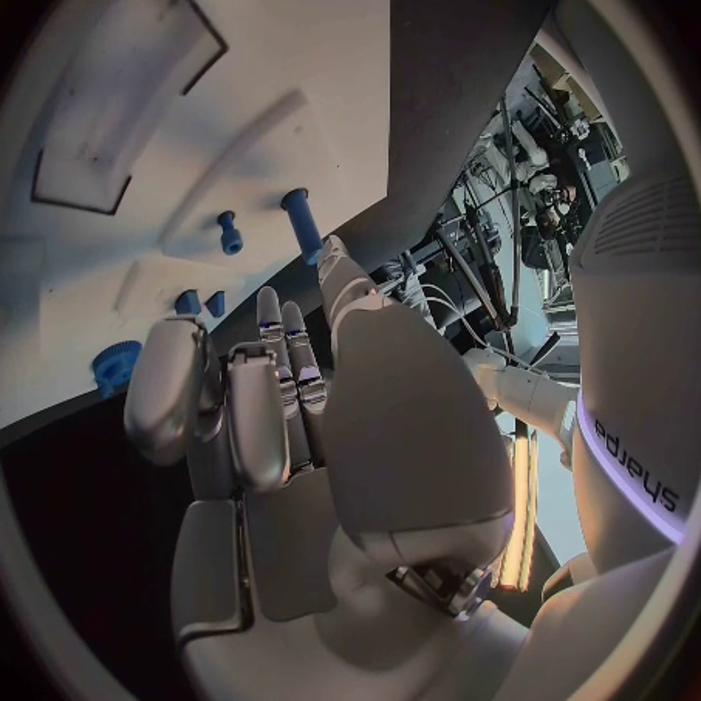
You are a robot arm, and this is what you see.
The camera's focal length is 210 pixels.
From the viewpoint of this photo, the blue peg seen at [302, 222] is 4.9in away.
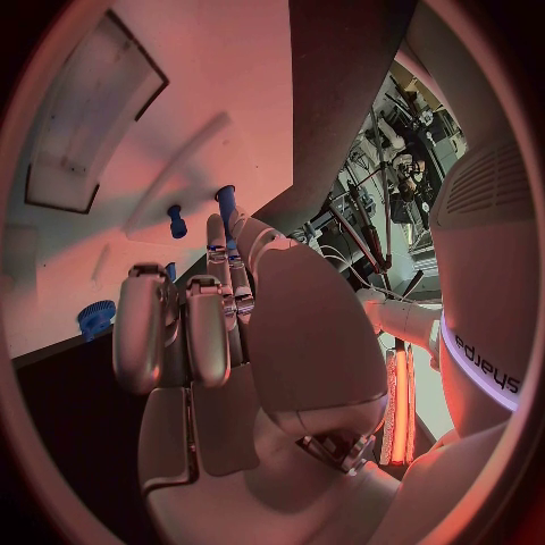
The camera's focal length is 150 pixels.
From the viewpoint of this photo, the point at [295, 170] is 8.0in away.
